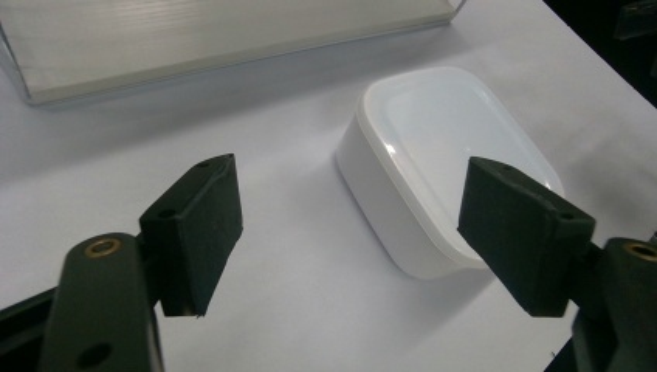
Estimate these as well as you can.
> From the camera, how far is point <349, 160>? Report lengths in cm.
22 centimetres
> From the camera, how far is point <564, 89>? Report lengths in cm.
40 centimetres
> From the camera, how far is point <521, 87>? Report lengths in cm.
37 centimetres
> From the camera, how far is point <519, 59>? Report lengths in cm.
40 centimetres
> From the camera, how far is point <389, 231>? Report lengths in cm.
21 centimetres
